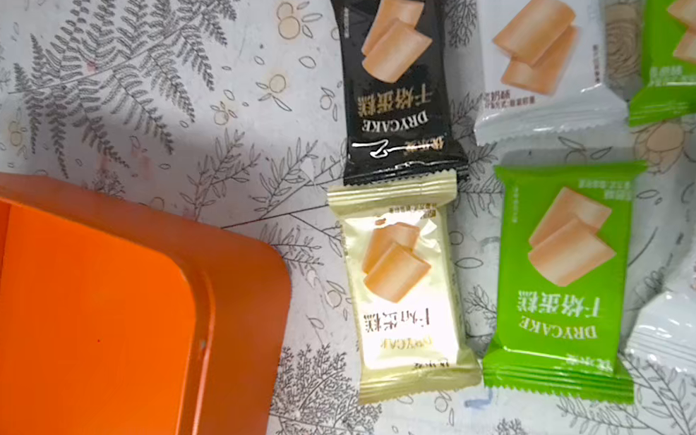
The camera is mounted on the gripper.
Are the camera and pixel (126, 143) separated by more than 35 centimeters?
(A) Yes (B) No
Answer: (B) No
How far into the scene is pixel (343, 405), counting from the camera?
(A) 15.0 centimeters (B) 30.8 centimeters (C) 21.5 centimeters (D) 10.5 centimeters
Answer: (C) 21.5 centimeters
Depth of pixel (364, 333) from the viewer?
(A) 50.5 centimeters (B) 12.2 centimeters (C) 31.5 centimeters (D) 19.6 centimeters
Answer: (D) 19.6 centimeters
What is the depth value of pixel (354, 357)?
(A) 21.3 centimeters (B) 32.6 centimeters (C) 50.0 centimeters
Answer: (A) 21.3 centimeters
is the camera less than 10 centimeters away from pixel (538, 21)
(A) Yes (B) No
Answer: (B) No
